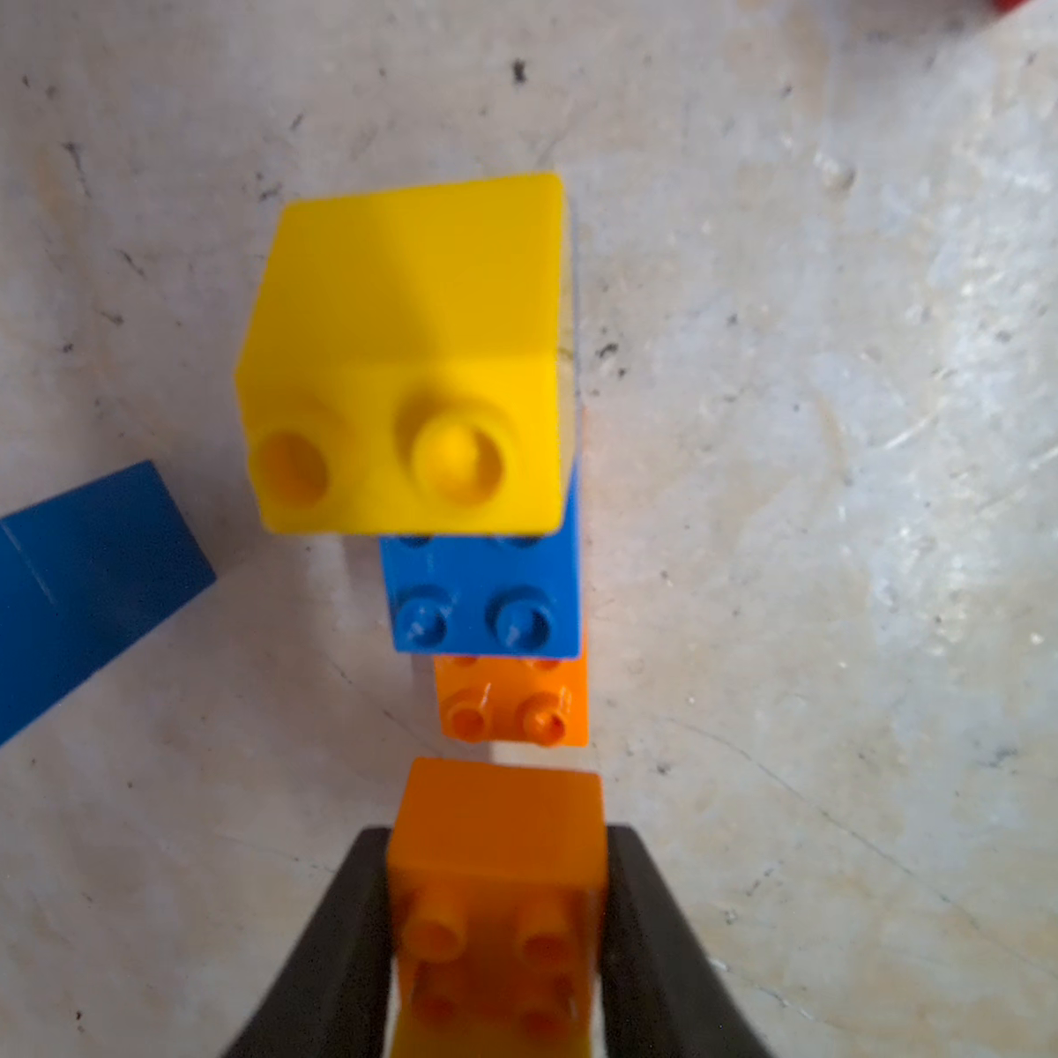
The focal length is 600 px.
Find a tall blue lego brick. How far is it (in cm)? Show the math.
Location: (480, 592)
Edge pixels: (382, 567), (579, 563)
Size in pixels = √((579 − 382)² + (567 − 563)²) = 197 px
Physical size ≈ 3.0 cm
Distance = focal length × physical size / size in pixels = 600 × 3.0 / 197 = 9.1 cm
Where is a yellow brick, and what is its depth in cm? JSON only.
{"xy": [404, 372], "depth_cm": 5.2}
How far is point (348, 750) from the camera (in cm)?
15.9
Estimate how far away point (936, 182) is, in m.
0.096
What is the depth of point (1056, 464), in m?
0.106
